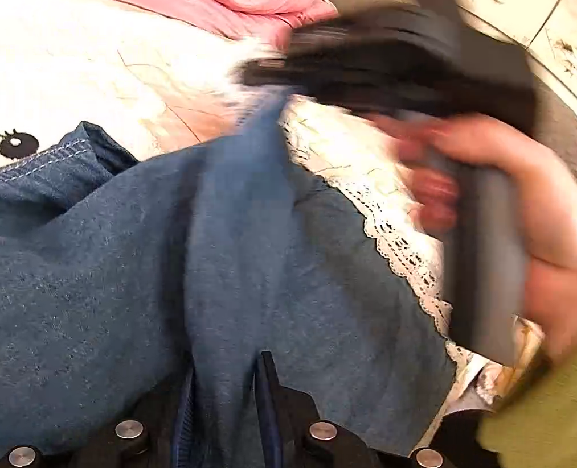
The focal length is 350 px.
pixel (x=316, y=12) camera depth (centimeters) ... 95.5
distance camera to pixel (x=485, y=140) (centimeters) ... 13.1
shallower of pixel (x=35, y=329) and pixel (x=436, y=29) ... pixel (x=35, y=329)
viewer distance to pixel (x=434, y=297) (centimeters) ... 26.5
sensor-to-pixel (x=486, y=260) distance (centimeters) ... 13.5
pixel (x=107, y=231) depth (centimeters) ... 11.0
